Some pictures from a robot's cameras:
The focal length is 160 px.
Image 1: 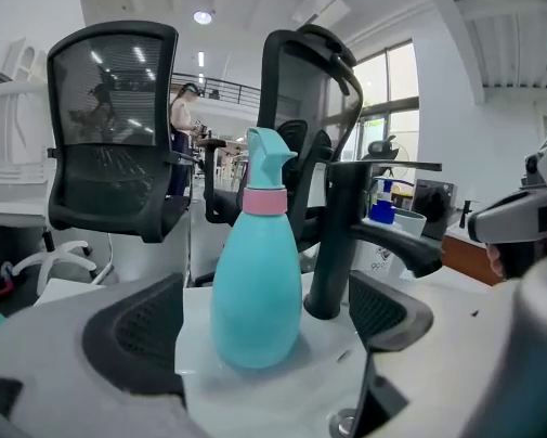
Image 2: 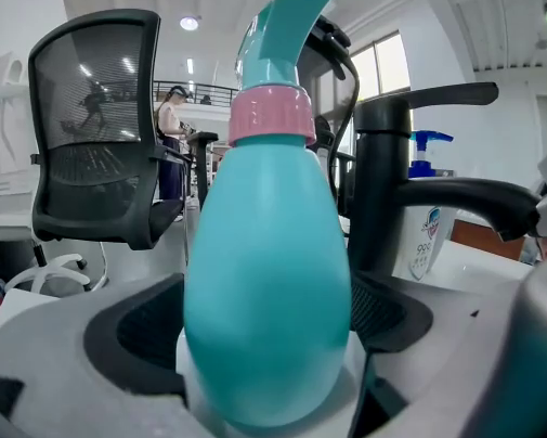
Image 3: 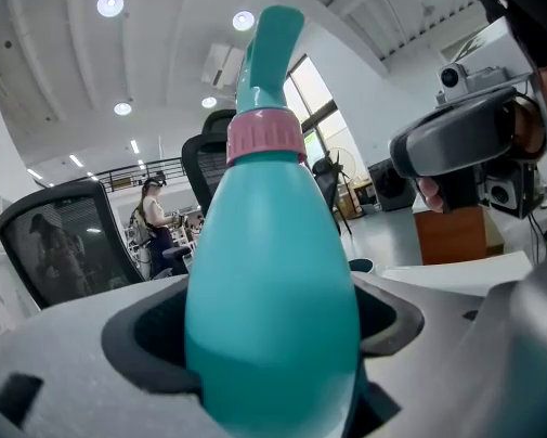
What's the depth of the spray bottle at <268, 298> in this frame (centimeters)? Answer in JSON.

{"estimate_cm": 6.8}

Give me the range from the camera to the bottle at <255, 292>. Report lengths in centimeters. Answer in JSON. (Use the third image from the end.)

{"estimate_cm": 10.1}

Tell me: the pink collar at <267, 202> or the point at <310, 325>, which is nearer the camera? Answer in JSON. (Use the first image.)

{"estimate": "pink collar at <267, 202>"}

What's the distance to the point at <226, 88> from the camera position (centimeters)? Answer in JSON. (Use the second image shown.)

{"estimate_cm": 423.9}

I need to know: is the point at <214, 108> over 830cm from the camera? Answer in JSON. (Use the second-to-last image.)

{"estimate": false}

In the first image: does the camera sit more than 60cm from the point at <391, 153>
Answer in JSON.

{"estimate": true}

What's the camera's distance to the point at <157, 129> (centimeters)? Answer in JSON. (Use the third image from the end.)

{"estimate_cm": 35.2}

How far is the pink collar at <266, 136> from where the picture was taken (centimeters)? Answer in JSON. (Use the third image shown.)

{"estimate_cm": 8.2}

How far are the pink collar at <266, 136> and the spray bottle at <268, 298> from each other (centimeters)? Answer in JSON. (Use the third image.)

{"estimate_cm": 8.0}

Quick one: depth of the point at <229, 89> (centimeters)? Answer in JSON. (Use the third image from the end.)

{"estimate_cm": 431.2}

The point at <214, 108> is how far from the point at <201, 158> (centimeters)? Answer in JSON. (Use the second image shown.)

{"estimate_cm": 527.5}

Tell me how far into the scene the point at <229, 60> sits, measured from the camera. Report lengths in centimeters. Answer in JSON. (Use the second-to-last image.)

{"estimate_cm": 367.6}

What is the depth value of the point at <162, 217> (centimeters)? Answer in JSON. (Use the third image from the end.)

{"estimate_cm": 45.2}

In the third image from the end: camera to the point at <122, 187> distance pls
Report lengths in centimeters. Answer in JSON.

{"estimate_cm": 39.5}

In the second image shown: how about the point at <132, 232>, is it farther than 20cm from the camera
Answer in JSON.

{"estimate": true}

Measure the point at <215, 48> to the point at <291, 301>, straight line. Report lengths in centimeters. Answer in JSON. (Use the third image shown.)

{"estimate_cm": 523.2}

